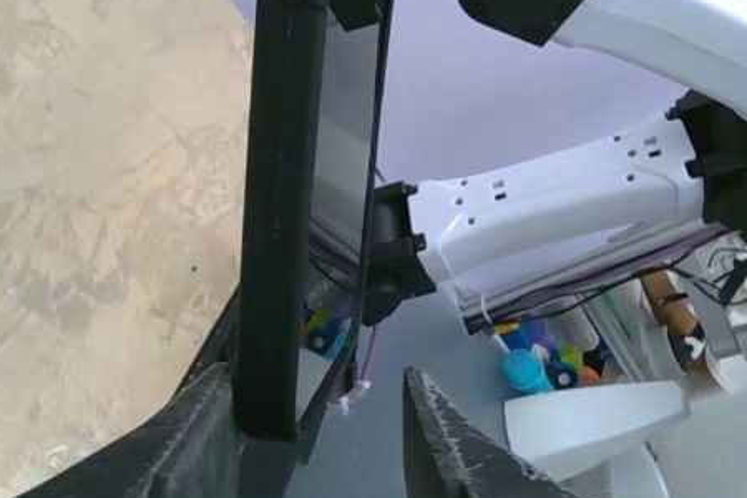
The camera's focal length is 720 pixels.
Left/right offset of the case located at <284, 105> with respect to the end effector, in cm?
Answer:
0.4cm left
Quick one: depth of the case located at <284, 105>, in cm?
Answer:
11.6cm
